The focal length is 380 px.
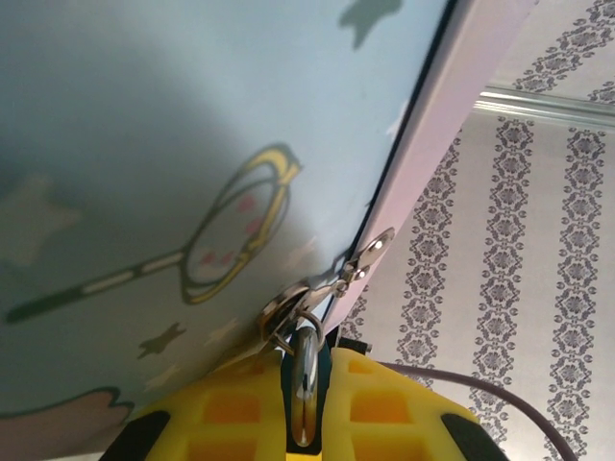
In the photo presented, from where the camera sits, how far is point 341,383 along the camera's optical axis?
2.91 inches

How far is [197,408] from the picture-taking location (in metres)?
0.065

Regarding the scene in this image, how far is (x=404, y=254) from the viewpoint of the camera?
0.686m

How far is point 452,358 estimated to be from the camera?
2.165ft

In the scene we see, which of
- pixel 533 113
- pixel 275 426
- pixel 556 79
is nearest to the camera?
pixel 275 426

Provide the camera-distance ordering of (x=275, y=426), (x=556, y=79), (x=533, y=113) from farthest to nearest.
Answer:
(x=533, y=113) > (x=556, y=79) > (x=275, y=426)

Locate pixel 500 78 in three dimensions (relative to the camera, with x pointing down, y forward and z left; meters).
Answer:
(-0.275, 0.661, -0.352)

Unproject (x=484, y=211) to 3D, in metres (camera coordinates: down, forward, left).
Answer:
(-0.040, 0.693, -0.338)

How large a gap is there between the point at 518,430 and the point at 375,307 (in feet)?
1.050

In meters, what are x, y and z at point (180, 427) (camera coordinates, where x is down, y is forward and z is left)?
(0.030, 0.059, 0.019)

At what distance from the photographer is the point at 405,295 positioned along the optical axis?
0.676 m

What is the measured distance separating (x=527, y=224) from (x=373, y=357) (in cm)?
37.2

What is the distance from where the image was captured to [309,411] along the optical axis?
67mm

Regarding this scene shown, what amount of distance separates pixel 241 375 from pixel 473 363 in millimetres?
690

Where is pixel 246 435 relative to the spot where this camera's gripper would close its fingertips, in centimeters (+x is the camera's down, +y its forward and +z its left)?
(-0.3, -3.5, 0.9)

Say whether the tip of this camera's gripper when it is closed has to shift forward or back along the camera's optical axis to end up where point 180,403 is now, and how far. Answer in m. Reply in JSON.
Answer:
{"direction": "back", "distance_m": 0.028}

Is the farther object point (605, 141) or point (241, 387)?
point (605, 141)

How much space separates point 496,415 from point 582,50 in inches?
23.78

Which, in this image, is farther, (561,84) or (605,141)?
(605,141)

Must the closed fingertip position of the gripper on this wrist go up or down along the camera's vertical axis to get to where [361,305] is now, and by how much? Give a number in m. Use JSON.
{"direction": "down", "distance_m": 0.095}

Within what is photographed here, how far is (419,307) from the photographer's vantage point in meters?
0.673

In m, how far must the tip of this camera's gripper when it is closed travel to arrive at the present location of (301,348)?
0.026

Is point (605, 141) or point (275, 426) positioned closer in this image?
point (275, 426)

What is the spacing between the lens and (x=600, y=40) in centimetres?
54.4

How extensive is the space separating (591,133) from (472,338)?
44.9cm

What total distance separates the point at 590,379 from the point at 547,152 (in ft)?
1.355

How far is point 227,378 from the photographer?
2.96 inches
